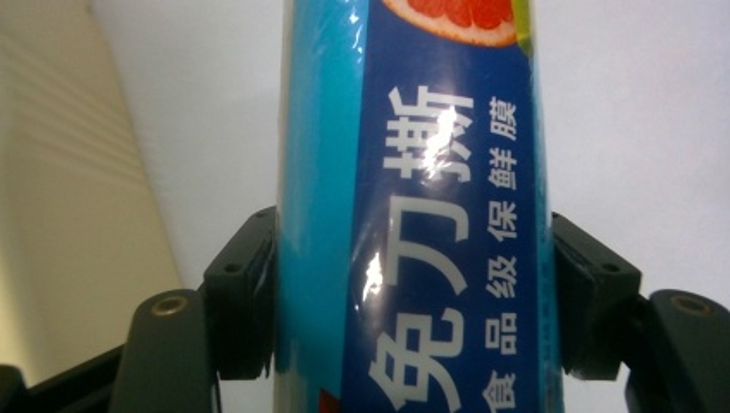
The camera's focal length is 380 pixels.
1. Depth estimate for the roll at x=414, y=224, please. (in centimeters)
5.5 centimeters
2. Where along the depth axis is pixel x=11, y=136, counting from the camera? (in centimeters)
12.8 centimeters
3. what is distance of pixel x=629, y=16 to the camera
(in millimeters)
305 millimeters
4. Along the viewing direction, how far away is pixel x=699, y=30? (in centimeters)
31.1 centimeters
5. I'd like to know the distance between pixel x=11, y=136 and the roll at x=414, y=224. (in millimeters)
150 millimeters
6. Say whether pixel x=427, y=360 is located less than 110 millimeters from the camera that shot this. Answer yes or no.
yes
